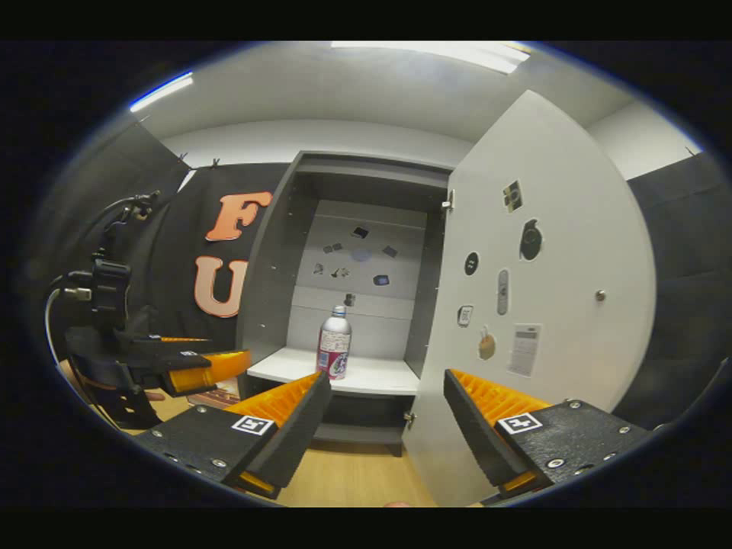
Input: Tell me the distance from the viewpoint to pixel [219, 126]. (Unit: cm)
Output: 137.8 centimetres
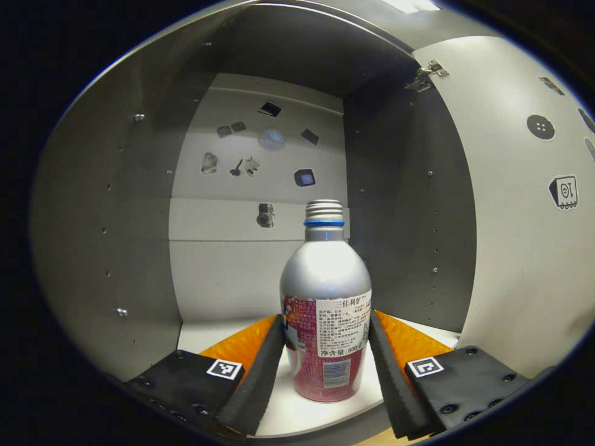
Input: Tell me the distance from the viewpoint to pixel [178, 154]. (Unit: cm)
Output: 28.4 centimetres
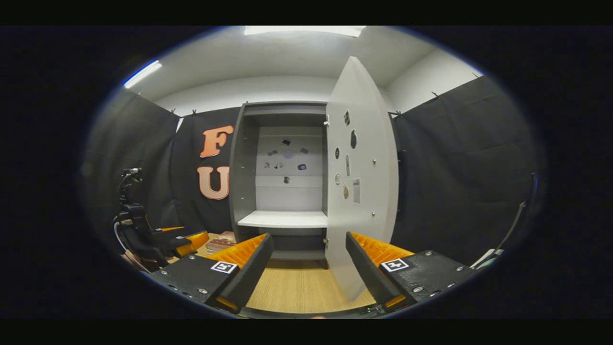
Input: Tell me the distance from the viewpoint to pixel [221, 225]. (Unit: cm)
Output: 97.9 centimetres
